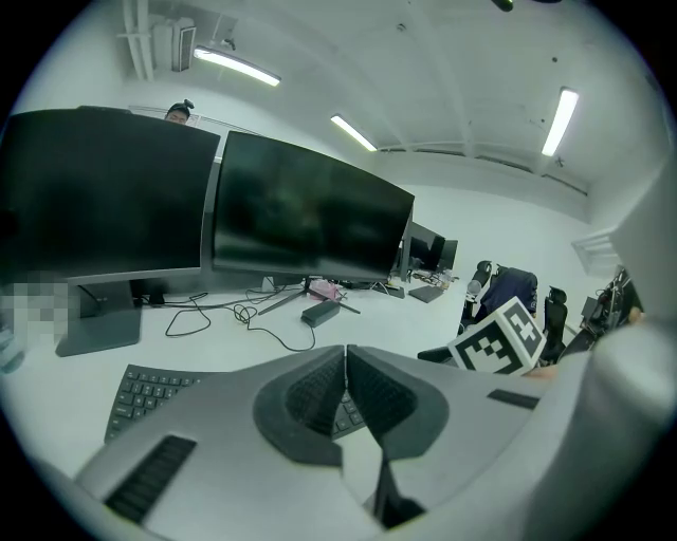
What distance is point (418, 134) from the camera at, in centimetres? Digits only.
261.9
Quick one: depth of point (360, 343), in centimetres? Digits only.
39.0
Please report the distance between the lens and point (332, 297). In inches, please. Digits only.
23.0
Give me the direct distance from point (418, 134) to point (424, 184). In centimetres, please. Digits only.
111.2
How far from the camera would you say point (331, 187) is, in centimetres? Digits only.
41.5
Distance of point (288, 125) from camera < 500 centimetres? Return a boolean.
True
